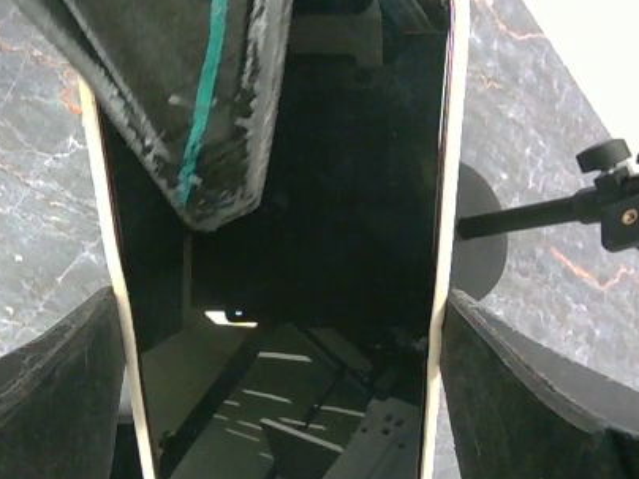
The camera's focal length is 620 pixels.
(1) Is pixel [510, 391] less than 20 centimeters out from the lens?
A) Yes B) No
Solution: A) Yes
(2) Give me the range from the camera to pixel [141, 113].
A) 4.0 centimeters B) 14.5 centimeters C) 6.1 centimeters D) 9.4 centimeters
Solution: D) 9.4 centimeters
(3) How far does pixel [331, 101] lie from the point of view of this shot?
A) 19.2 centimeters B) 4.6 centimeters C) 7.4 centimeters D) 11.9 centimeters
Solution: D) 11.9 centimeters
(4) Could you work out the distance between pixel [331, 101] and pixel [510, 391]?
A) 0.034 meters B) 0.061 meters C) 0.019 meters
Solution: B) 0.061 meters
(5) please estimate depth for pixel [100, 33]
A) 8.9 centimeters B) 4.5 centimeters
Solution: A) 8.9 centimeters
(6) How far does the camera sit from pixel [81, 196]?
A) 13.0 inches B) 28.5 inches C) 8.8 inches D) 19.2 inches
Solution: A) 13.0 inches
